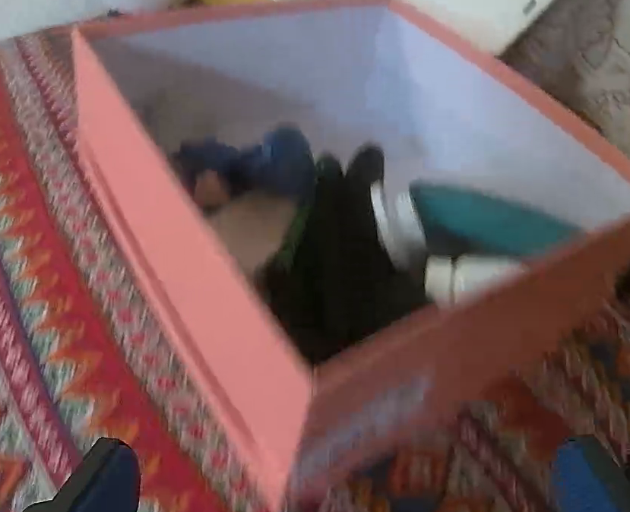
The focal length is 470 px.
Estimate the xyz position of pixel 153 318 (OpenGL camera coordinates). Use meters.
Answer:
(-0.098, -0.037, -0.273)

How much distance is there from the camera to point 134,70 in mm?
307

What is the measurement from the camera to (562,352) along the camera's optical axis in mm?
304

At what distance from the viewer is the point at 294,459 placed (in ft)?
0.59

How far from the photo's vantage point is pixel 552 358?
300 mm

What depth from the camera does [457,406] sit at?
0.26 meters

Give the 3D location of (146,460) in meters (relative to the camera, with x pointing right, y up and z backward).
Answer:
(-0.092, -0.108, -0.224)

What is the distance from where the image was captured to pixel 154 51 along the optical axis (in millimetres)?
307

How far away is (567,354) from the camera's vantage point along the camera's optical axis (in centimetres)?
30.4

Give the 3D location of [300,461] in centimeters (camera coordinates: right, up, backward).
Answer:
(-0.7, -8.6, -18.6)

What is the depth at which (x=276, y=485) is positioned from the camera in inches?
8.12

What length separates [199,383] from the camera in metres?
0.25
